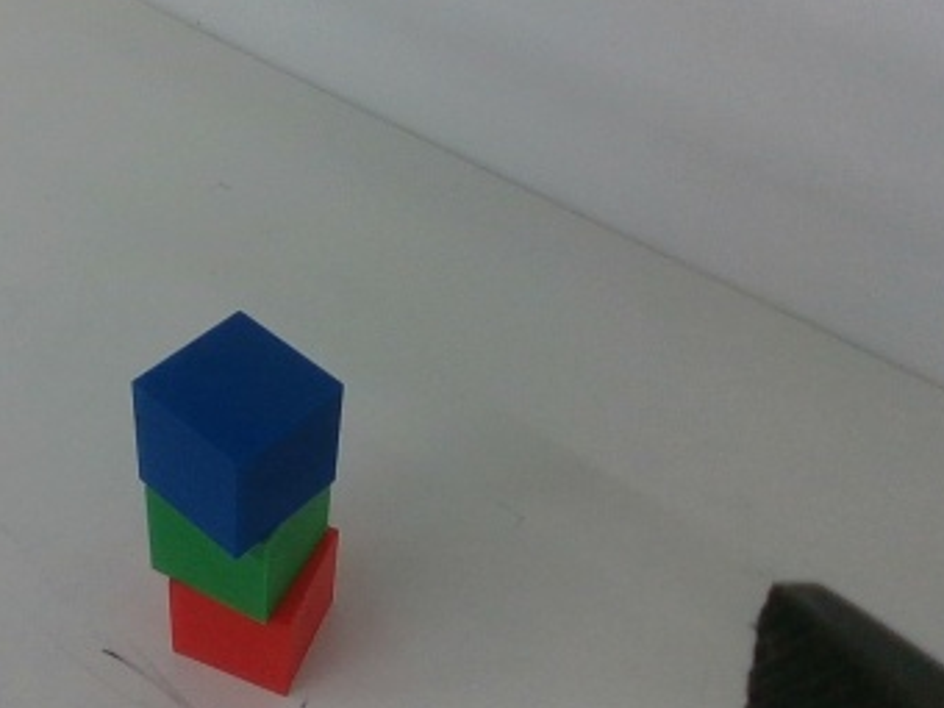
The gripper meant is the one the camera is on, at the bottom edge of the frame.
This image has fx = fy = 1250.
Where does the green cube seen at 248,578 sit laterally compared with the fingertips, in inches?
Around 1.0 in to the left.

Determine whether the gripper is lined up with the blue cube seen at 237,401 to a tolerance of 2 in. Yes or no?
no

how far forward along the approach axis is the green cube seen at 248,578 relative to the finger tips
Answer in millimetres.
I'd say 277 mm.

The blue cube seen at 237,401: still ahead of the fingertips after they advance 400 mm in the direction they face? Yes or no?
no

